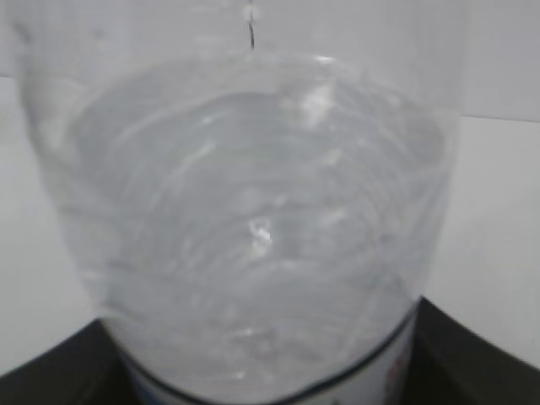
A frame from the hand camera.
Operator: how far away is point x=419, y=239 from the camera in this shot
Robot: 295 millimeters.
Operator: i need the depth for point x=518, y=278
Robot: 263 millimeters.
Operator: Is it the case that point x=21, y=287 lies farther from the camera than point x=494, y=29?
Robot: No.
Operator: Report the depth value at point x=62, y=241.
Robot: 293 millimeters.
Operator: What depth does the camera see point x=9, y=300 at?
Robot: 252 millimeters.
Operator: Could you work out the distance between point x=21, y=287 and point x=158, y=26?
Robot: 284 millimeters.
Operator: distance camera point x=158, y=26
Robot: 426 millimeters.
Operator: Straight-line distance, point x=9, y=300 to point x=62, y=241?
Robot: 53 millimeters.
